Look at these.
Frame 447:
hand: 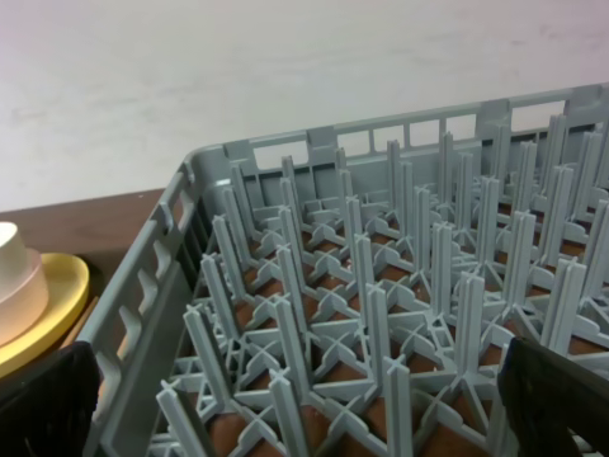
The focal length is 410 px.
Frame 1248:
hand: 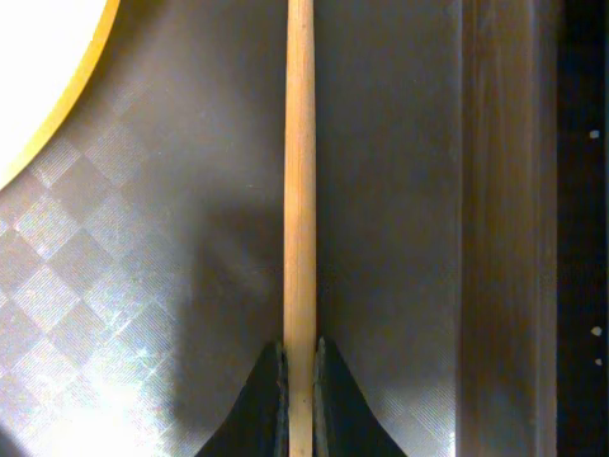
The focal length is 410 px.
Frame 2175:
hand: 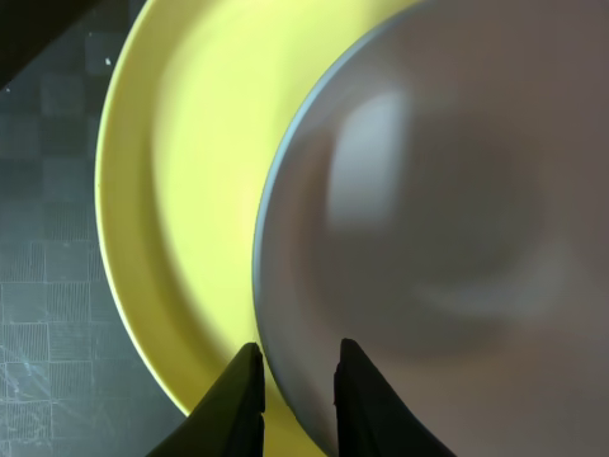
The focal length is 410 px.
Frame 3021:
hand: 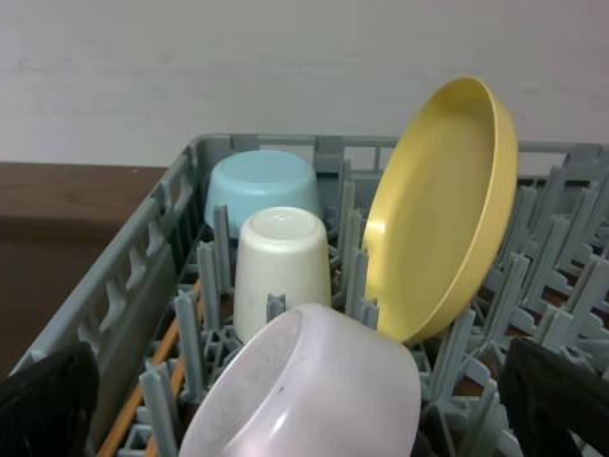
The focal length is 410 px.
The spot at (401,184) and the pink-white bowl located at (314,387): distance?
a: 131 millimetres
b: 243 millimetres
b
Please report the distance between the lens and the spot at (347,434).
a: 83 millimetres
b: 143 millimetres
b
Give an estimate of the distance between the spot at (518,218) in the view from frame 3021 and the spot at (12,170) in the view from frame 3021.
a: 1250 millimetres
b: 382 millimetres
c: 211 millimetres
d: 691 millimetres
d
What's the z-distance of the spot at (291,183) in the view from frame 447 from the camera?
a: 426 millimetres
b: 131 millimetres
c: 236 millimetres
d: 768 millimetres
a
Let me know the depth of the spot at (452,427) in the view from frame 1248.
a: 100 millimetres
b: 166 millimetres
a
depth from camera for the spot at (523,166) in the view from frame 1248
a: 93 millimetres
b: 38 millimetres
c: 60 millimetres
a
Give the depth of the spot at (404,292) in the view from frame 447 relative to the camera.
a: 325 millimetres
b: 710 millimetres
a
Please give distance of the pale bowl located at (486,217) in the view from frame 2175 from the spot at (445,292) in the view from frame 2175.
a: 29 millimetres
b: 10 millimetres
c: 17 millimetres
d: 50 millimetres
a
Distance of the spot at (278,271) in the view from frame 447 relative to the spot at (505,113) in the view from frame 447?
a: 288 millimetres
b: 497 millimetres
a
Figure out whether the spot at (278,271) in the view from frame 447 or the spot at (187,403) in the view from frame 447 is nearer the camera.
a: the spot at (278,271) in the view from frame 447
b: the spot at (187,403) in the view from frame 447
b
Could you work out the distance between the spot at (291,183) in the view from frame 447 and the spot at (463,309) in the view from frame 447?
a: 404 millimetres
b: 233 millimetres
b
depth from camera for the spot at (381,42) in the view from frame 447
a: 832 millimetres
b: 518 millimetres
b
